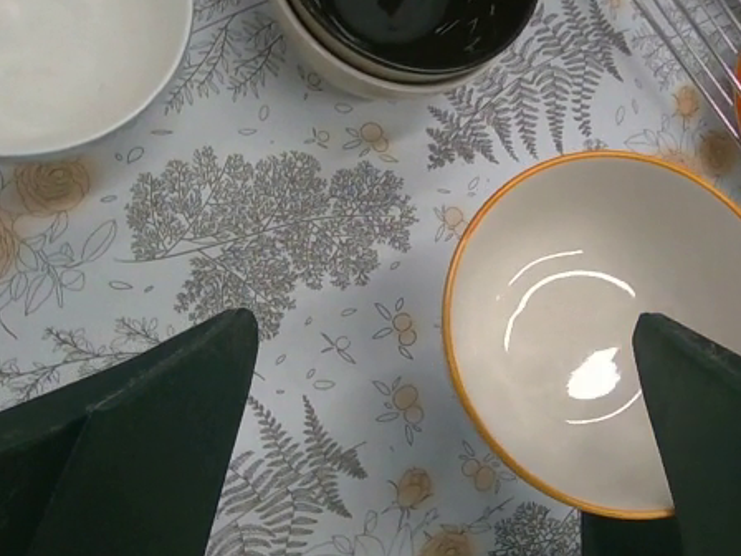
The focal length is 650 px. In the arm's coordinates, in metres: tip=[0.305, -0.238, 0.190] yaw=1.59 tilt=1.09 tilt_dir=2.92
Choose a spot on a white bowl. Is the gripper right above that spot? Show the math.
White bowl: at (597, 240)
Where the gripper would land: (293, 338)
Gap right in the picture ≈ 0.079 m
Gap up in the picture ≈ 0.032 m
Picture right, in the arm's axes = (cos(yaw), sin(yaw)) = (cos(1.59), sin(1.59)) = (-0.019, 1.000)
Picture up, in the arm's axes = (-sin(yaw), cos(yaw)) = (-1.000, -0.019)
Move = gap right × picture right + gap up × picture up = 0.079 × (-0.019, 1.000) + 0.032 × (-1.000, -0.019) = (-0.034, 0.078) m
Target = tip + move = (0.305, -0.238) + (-0.034, 0.078) = (0.271, -0.160) m
Distance to move = √((-0.034)² + 0.078²) = 0.085 m
Lined up (within 0.02 m)? 0.085 ≥ 0.02, so no
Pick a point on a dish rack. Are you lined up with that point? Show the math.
Dish rack: at (703, 10)
Where the gripper would land: (293, 338)
Gap right in the picture ≈ 0.255 m
Gap up in the picture ≈ 0.216 m
Picture right, in the arm's axes = (cos(yaw), sin(yaw)) = (cos(1.59), sin(1.59)) = (-0.019, 1.000)
Picture up, in the arm's axes = (-sin(yaw), cos(yaw)) = (-1.000, -0.019)
Move = gap right × picture right + gap up × picture up = 0.255 × (-0.019, 1.000) + 0.216 × (-1.000, -0.019) = (-0.221, 0.251) m
Target = tip + move = (0.305, -0.238) + (-0.221, 0.251) = (0.084, 0.013) m
Distance to move = √((-0.221)² + 0.251²) = 0.334 m
Lined up (within 0.02 m)? 0.334 ≥ 0.02, so no
